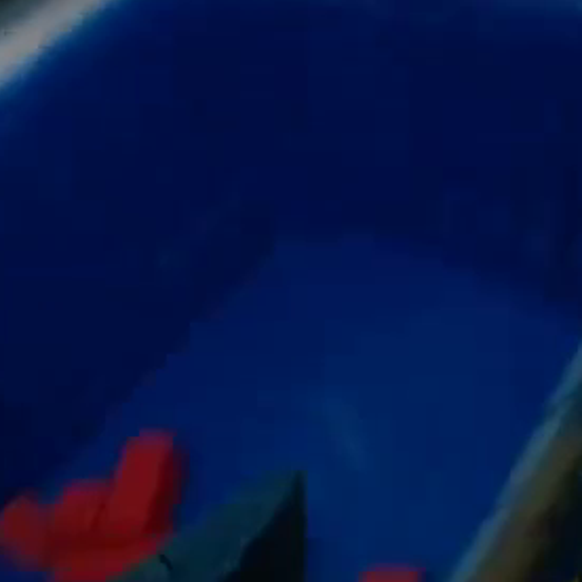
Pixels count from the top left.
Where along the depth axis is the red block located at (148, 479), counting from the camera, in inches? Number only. 16
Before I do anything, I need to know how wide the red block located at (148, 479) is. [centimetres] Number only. 4
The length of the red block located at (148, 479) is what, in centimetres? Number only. 6
